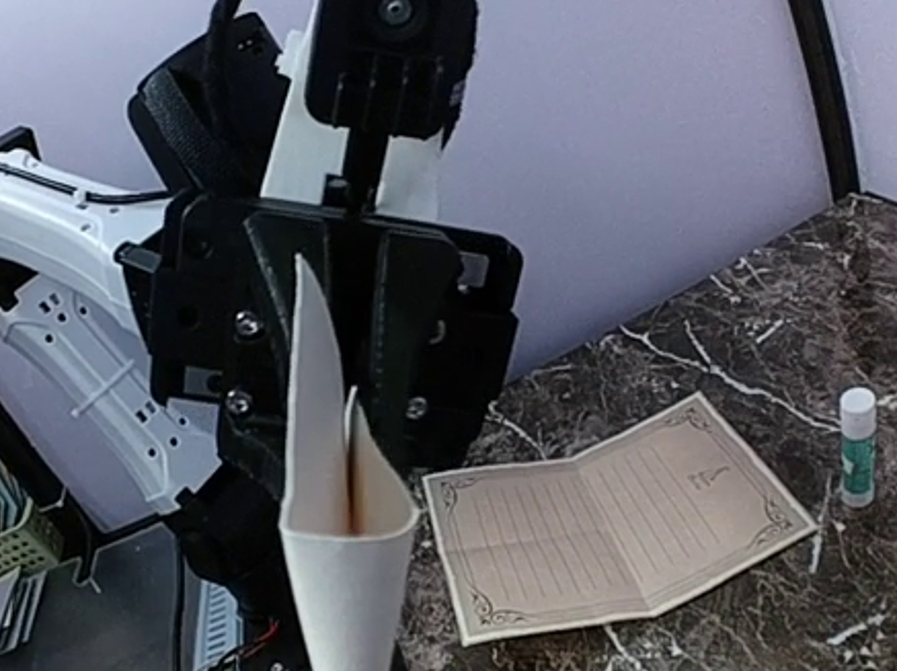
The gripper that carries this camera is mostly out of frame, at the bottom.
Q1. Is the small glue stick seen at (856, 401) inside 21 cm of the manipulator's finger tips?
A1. Nope.

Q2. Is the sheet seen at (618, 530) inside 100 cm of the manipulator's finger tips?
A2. Yep.

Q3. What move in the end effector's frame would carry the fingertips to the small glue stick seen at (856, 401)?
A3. Right: 30.4 cm; down: 11.9 cm; forward: 23.0 cm.

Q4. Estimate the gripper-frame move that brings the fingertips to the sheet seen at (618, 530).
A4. Right: 19.0 cm; down: 26.8 cm; forward: 29.3 cm.

